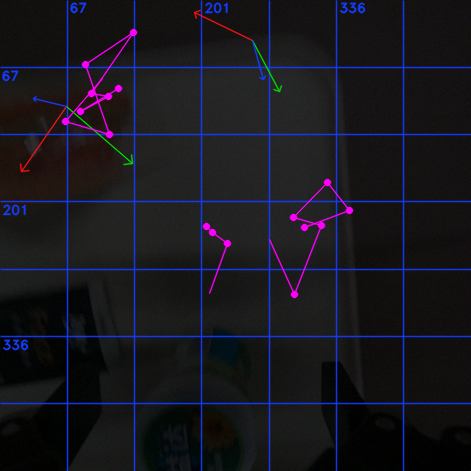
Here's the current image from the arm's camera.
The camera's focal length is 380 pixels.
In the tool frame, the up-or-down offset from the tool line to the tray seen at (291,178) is 78 millimetres up.
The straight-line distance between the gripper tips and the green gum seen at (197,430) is 28 millimetres.
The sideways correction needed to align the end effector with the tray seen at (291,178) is 42 millimetres right.
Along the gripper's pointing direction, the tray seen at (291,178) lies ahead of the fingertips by 83 millimetres.
